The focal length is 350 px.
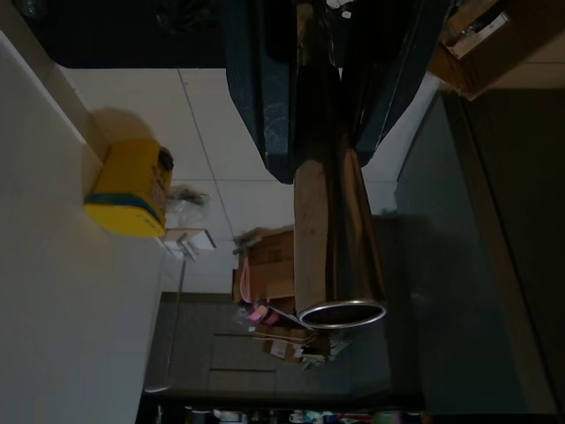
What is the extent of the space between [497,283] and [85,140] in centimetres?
103.3

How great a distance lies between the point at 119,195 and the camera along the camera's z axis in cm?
94.0

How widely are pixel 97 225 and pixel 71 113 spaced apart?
0.315 meters

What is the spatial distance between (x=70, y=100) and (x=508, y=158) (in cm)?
106.0

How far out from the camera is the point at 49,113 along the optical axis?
0.832m

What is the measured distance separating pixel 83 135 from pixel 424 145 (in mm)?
922

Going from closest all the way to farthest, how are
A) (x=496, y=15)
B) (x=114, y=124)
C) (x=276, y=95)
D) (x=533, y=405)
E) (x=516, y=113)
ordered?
(x=276, y=95)
(x=533, y=405)
(x=496, y=15)
(x=516, y=113)
(x=114, y=124)

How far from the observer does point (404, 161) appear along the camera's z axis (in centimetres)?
110.4

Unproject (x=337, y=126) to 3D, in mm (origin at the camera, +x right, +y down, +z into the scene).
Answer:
(13, -21, 79)

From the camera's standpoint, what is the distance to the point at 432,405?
876 millimetres

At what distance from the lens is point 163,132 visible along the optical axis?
1.023 m

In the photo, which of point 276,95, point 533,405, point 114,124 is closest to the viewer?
point 276,95

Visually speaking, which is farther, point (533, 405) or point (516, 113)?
point (516, 113)

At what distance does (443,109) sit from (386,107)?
0.874 metres

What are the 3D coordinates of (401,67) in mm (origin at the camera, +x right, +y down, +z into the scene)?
(24, -29, 67)

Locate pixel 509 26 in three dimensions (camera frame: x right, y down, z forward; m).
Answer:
(0.451, -0.377, 0.678)

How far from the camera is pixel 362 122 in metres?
0.078

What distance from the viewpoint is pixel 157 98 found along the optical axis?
36.03 inches

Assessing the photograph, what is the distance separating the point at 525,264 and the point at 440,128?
376 mm

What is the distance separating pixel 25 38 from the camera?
75.8cm

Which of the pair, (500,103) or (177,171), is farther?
(177,171)

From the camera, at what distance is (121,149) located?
103.9 centimetres

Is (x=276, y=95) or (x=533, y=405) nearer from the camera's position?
(x=276, y=95)
